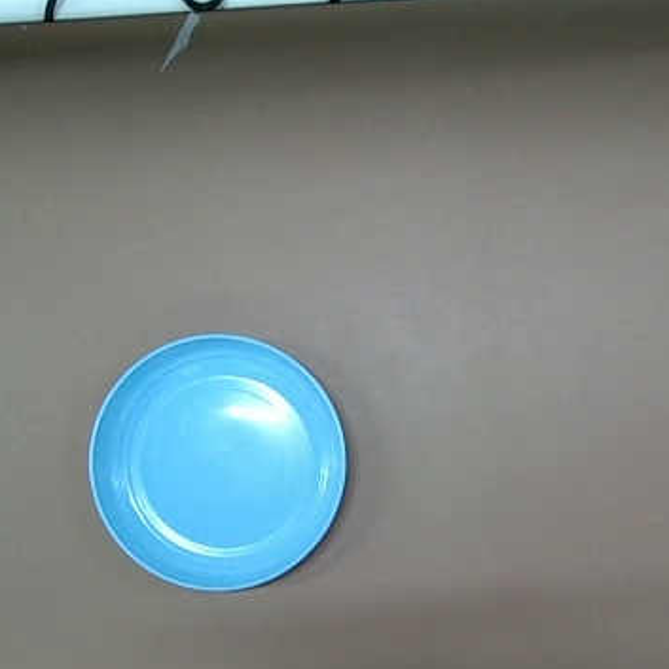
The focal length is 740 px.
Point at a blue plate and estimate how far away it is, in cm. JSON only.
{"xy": [218, 461], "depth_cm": 57.9}
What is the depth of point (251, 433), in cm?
58.0
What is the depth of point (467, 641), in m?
0.59
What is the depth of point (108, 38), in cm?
58.4
